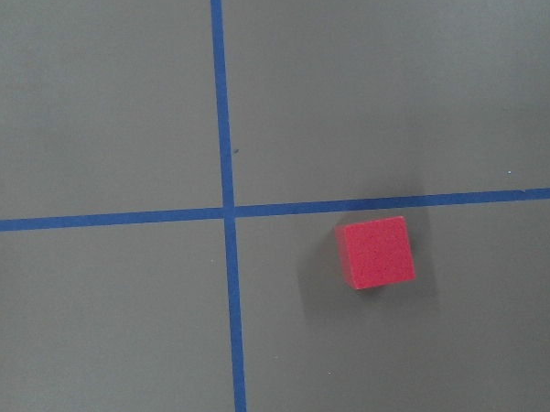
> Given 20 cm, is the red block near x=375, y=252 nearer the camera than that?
no
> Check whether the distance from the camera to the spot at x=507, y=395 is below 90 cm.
yes
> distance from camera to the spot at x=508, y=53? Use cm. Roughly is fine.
37
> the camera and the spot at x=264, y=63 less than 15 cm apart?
no
